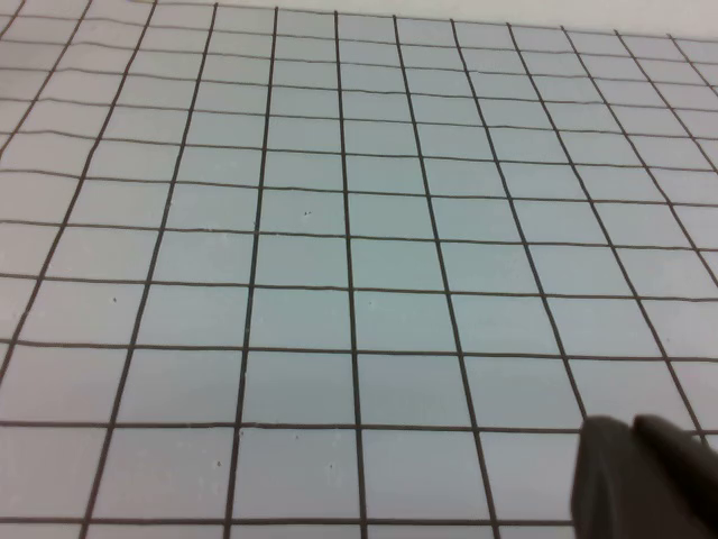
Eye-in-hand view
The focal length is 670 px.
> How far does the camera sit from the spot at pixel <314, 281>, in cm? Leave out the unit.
33
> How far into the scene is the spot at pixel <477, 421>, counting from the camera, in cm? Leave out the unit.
29
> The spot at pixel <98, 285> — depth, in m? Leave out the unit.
0.31
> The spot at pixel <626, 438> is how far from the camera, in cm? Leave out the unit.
10
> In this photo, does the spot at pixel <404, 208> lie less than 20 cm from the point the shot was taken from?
nope
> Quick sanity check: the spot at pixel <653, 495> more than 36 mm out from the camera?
yep
